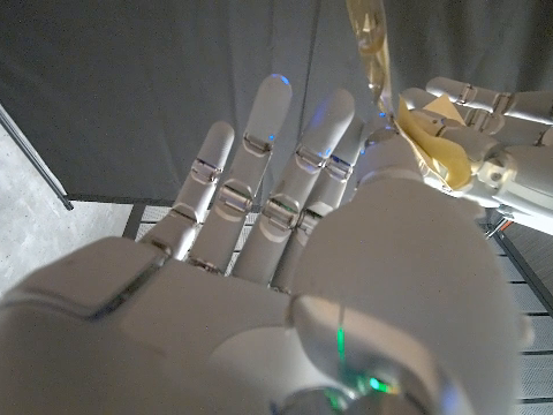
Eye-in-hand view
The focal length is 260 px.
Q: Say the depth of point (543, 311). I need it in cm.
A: Roughly 148.4 centimetres.
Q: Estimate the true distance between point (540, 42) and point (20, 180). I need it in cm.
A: I'd say 144.7 centimetres.
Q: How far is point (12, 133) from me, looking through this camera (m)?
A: 0.679 metres or so.
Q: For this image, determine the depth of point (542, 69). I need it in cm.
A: Estimated at 62.5 centimetres.
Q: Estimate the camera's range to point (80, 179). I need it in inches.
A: Its depth is about 31.6 inches.
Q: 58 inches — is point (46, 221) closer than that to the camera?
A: yep
